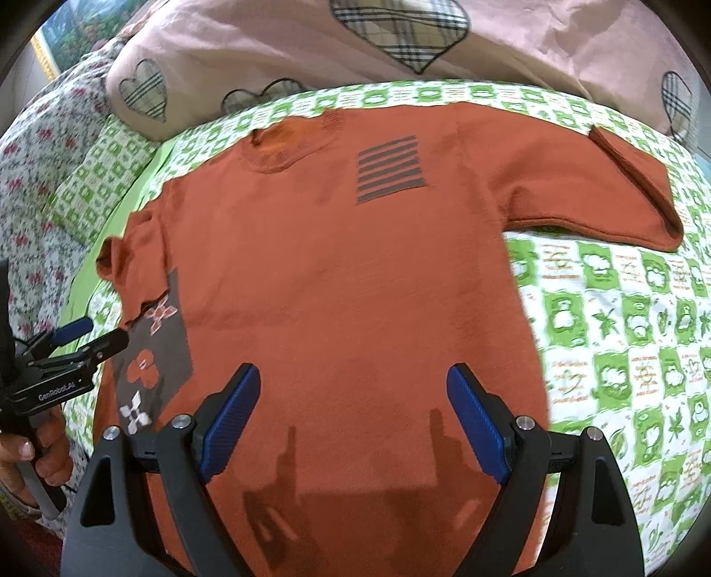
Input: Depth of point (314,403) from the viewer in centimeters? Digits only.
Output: 21.2
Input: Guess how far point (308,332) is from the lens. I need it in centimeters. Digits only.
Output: 23.9
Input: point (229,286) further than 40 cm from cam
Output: no
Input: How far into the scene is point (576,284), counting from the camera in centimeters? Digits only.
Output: 20.0
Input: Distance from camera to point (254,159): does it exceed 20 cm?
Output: yes
